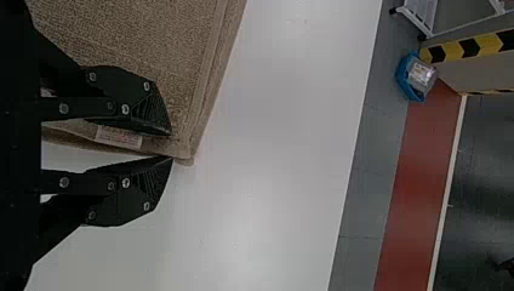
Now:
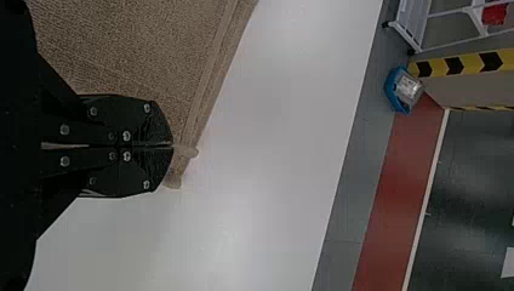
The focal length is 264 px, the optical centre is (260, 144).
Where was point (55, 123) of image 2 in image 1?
on the gripper
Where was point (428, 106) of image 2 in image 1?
[444, 92]
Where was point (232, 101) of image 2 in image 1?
[227, 73]
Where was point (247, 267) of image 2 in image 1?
[256, 258]
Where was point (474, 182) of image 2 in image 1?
[498, 170]
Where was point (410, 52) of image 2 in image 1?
[421, 38]
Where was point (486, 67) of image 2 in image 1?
[505, 46]
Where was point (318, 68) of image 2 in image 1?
[321, 37]
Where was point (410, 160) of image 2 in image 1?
[427, 150]
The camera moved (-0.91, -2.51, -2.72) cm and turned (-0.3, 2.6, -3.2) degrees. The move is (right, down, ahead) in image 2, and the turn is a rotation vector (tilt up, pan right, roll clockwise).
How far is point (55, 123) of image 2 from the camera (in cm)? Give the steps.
Match in image 1: it moves with the camera, so can't triangulate
Depth: about 10.8 cm
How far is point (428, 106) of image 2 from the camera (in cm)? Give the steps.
Match in image 1: (444, 92)
Lens distortion: small
Without the rotation = (444, 92) rotated by (0.3, -2.6, 3.2) degrees = (429, 102)
Shift in y = 102 - 106 = -4 px, too small to triangulate
Depth: about 228.1 cm
